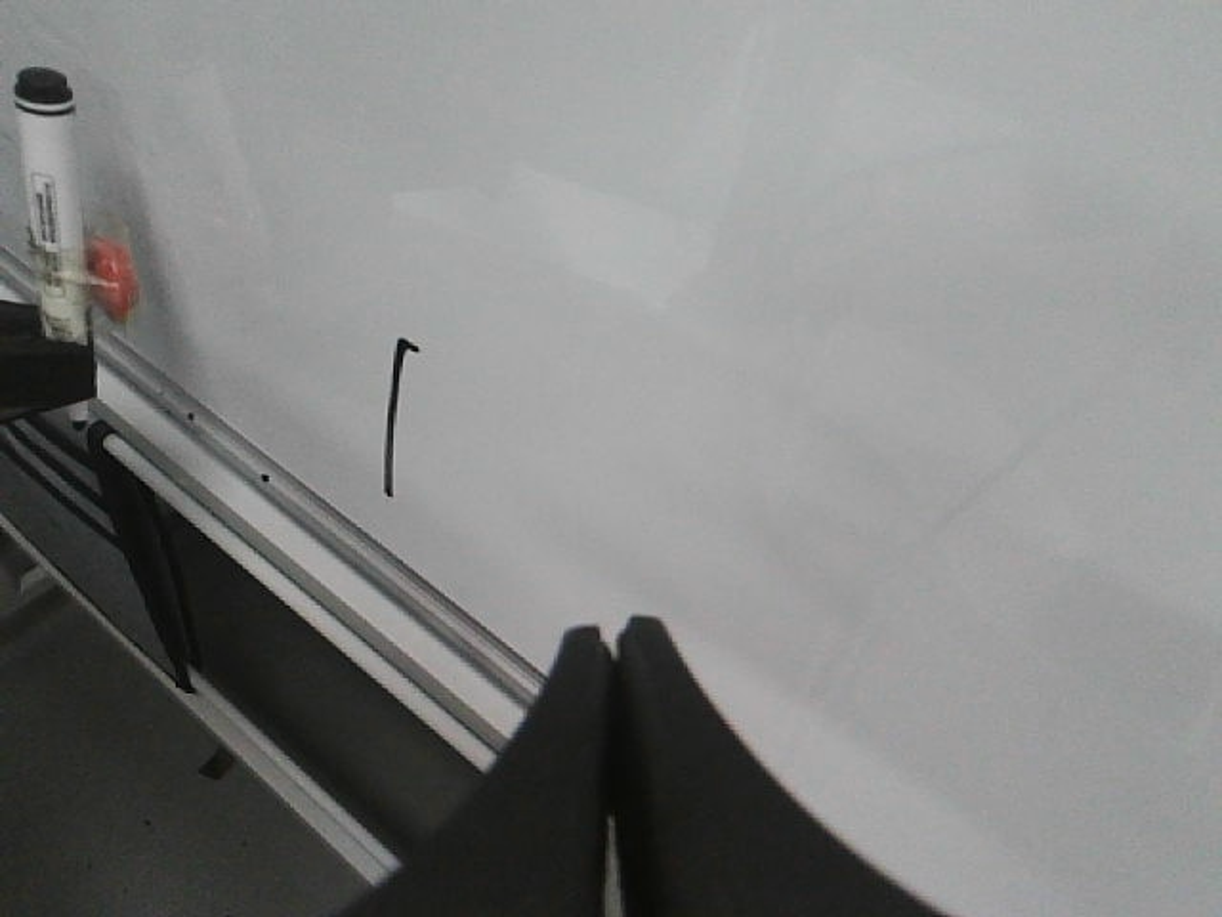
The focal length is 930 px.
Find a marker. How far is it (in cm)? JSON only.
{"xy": [44, 94], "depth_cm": 27.3}
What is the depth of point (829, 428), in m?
0.204
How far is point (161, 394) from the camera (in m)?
0.412
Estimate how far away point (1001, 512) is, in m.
0.190
